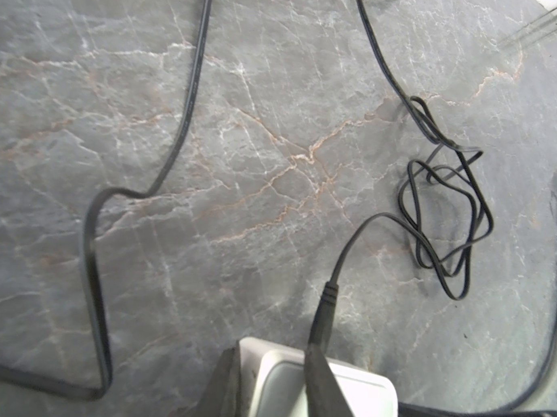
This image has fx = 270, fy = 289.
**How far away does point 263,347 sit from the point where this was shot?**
Approximately 95mm.

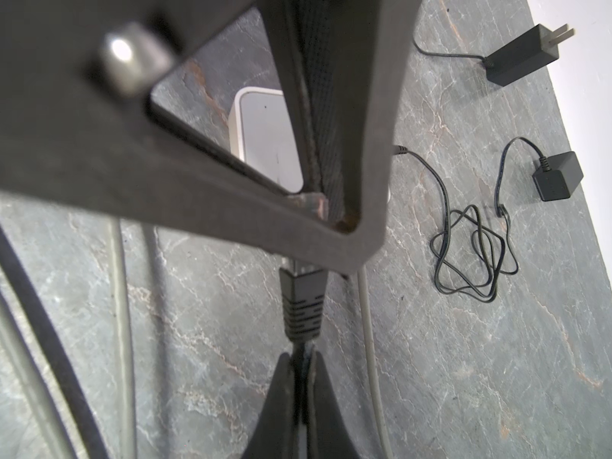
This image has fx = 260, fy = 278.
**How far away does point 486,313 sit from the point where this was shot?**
Approximately 255mm.

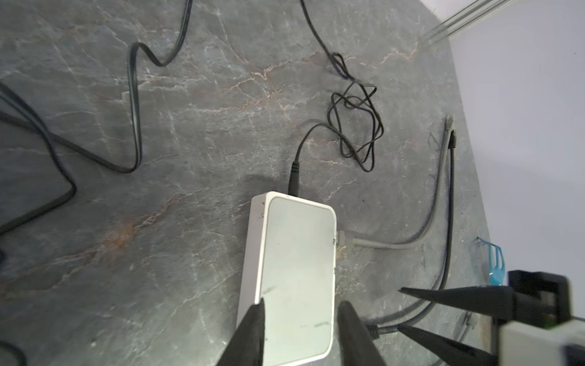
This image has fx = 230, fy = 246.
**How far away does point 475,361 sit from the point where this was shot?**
Approximately 157mm.

